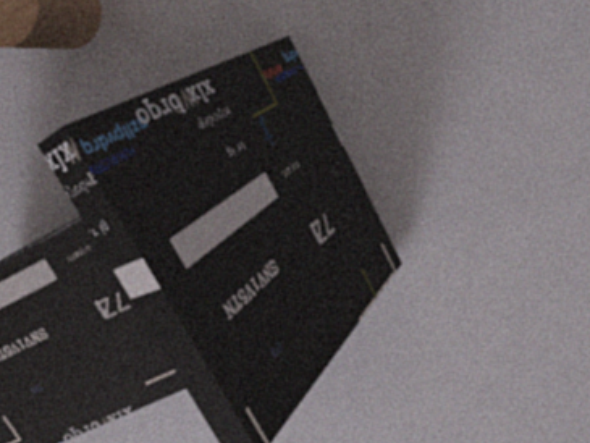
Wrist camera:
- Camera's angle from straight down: 15°
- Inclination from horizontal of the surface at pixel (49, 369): 0°
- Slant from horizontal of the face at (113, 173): 64°
